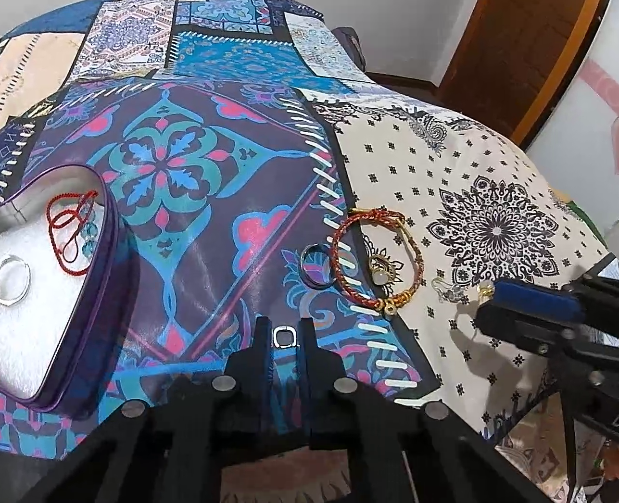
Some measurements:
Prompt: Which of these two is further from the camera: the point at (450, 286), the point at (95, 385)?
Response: point at (450, 286)

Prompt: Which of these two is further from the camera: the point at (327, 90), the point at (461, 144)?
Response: point at (327, 90)

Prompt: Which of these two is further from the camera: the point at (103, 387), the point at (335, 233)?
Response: point at (335, 233)

